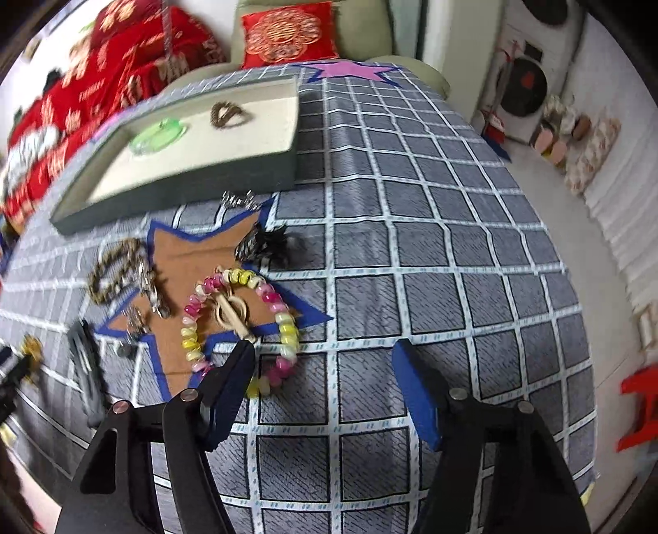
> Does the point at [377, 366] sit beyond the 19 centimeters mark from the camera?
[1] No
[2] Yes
[1] No
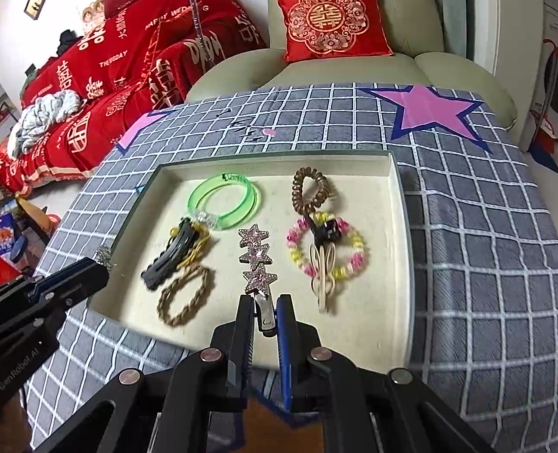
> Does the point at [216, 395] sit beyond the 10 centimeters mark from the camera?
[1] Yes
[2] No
[2] No
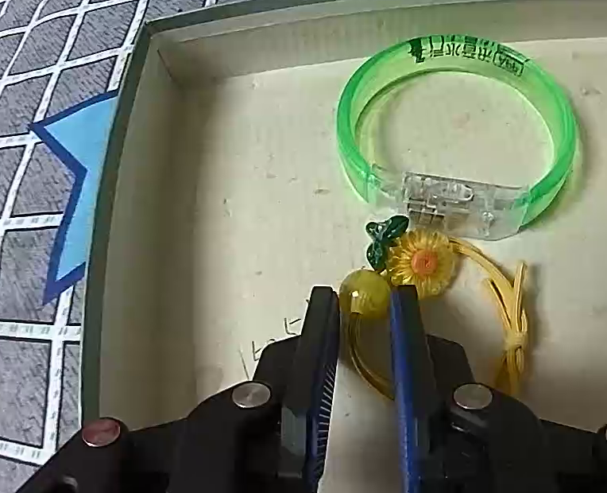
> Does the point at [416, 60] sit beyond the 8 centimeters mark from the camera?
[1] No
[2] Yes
[2] Yes
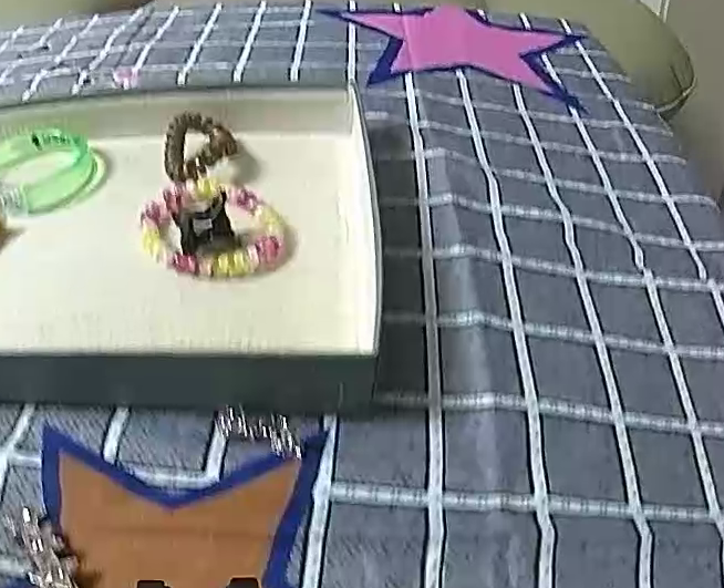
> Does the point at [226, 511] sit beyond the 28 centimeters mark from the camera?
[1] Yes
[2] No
[2] No
